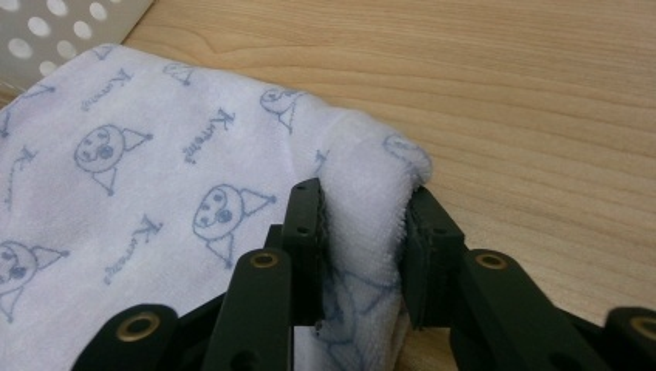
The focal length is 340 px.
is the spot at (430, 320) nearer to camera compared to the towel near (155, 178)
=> Yes
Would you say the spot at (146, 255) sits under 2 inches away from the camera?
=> No
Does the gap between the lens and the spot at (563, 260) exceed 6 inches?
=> No
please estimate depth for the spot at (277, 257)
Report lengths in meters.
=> Approximately 0.067 meters
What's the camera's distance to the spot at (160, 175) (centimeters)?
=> Approximately 11.0 centimeters
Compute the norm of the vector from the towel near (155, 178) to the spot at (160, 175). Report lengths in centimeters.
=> Approximately 0.2 centimeters
